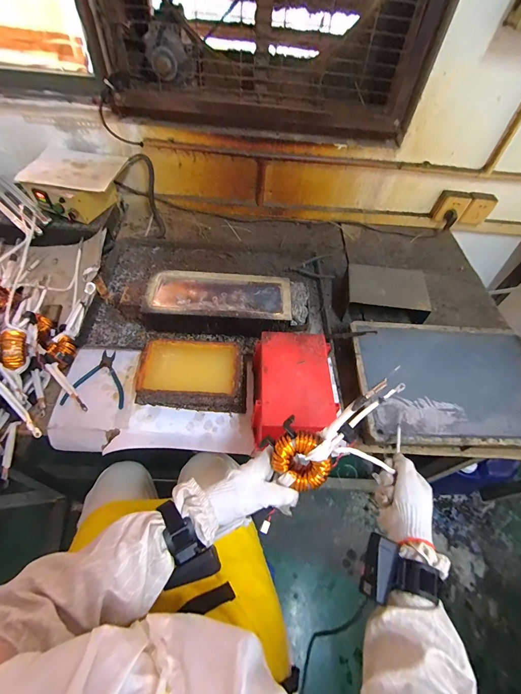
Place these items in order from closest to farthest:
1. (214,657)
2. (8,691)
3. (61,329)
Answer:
1. (8,691)
2. (214,657)
3. (61,329)

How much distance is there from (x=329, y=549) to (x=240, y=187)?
140.3cm

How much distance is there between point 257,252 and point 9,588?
895 mm

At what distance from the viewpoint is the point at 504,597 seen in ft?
4.165

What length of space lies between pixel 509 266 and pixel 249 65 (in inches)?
48.66

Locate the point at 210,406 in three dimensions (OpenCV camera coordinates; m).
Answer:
(-0.104, 0.125, 0.665)

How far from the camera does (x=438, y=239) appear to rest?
1139 millimetres

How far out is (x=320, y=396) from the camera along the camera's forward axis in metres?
0.578

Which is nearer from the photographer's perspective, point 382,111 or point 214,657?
point 214,657

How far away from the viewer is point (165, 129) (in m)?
0.935

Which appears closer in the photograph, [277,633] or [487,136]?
[277,633]

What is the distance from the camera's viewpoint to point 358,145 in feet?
3.170

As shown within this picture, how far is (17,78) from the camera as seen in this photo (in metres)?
0.883

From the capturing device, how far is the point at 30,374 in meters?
0.655

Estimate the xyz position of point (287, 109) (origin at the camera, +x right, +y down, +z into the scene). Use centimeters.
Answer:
(7.5, -66.9, 88.8)

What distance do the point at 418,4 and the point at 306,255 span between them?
60.2cm

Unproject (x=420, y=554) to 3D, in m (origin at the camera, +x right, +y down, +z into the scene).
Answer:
(0.201, 0.261, 0.395)

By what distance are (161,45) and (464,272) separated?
3.608 ft

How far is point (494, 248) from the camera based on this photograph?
1.294 metres

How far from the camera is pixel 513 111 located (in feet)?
2.867

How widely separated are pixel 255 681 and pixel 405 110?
121.0cm

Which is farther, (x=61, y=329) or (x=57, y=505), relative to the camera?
(x=57, y=505)

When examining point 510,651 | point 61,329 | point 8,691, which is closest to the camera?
point 8,691
